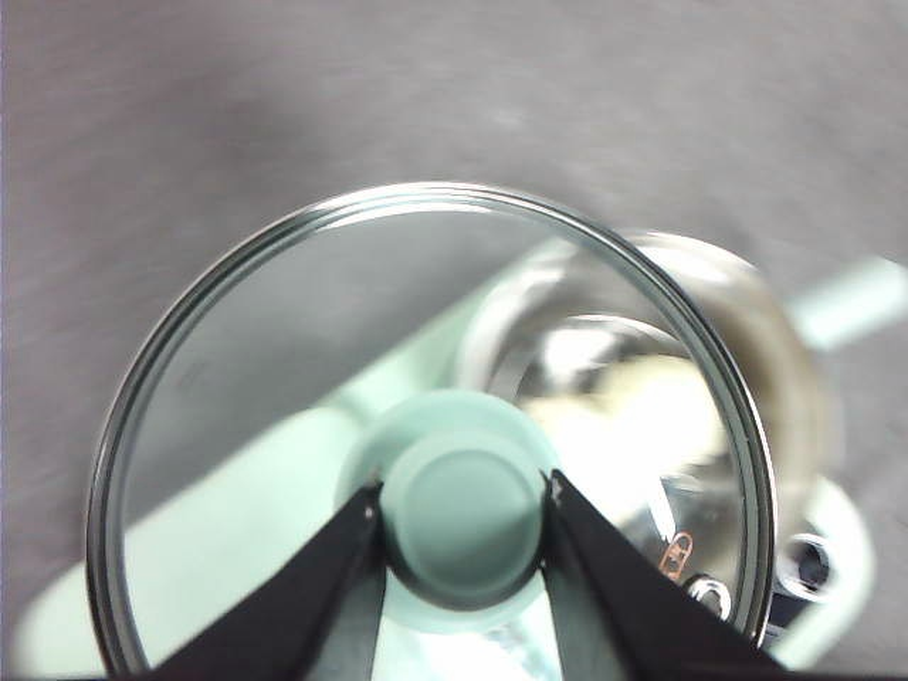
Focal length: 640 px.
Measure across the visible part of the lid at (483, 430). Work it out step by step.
Physical size ≈ 15.7 cm
Edges: (105, 430), (759, 430)
Size in pixels = 759 - 105 = 654 px
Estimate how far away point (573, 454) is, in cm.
24.9
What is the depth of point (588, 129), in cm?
44.9
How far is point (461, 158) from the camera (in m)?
0.431
